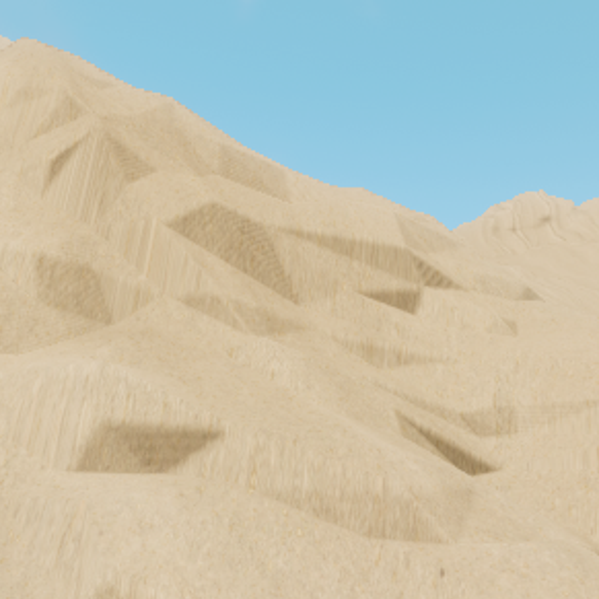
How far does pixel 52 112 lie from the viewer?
2701 millimetres

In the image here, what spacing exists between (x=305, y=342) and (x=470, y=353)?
641 millimetres

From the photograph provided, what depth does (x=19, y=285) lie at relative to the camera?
2.11m

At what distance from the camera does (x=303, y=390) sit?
1.90 metres

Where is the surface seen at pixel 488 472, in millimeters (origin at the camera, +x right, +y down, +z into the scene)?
(584, 554, 2186)

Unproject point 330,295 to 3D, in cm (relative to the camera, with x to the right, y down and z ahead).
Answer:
(10, -1, 256)

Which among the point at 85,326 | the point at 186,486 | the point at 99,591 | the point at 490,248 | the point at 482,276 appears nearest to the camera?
the point at 99,591

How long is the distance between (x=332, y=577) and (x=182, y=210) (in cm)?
149

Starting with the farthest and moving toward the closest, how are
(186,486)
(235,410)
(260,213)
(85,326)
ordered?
(260,213)
(85,326)
(235,410)
(186,486)

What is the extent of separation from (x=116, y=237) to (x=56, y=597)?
4.53 ft

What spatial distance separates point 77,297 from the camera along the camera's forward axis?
217 cm

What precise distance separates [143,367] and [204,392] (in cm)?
20

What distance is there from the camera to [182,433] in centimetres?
160

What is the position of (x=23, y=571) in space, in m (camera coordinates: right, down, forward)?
(-0.59, 0.58, 1.31)

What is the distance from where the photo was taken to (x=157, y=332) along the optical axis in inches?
78.9

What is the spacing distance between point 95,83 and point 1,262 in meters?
1.29

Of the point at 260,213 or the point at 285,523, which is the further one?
the point at 260,213

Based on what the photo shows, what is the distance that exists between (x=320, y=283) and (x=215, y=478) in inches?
46.0

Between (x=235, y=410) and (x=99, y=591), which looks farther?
(x=235, y=410)

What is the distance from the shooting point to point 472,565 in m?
1.43

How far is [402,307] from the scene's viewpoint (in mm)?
2673

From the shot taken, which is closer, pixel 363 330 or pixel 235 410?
pixel 235 410

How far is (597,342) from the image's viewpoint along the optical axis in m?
2.54
